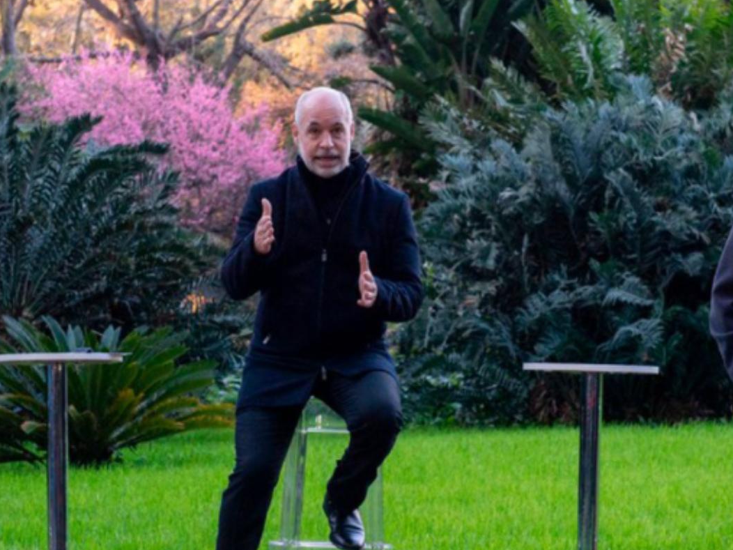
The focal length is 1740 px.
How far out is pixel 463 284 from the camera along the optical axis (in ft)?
50.7

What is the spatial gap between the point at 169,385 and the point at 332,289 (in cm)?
611

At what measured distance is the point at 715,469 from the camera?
11.3 meters

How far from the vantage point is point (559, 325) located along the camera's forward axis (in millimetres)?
14788

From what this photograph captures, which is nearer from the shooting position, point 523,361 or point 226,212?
point 523,361

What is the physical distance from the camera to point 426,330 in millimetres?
15399

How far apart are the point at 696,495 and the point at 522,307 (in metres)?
5.30

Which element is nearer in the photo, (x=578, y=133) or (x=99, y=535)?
(x=99, y=535)

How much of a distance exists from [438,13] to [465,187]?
9.68m

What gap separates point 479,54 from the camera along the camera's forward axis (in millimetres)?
24989

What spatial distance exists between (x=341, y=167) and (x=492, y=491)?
4243 mm

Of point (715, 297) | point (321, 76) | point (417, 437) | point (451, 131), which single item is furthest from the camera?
point (321, 76)

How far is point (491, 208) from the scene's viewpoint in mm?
15307

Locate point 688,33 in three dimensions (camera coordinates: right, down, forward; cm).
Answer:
(313, -235, 1702)

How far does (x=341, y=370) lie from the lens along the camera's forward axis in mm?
6316

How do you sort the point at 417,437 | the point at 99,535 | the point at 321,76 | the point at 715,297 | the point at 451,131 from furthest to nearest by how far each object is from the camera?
the point at 321,76 → the point at 451,131 → the point at 417,437 → the point at 99,535 → the point at 715,297

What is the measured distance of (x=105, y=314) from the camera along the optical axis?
1542cm

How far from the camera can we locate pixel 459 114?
17.6 m

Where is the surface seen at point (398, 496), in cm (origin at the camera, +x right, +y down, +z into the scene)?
(18, 129, 1014)

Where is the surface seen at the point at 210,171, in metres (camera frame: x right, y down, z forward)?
(-2.50, -1.65, 27.87)

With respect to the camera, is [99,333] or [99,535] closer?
[99,535]

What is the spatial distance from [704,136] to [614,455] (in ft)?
14.6

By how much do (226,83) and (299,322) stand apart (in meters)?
28.2
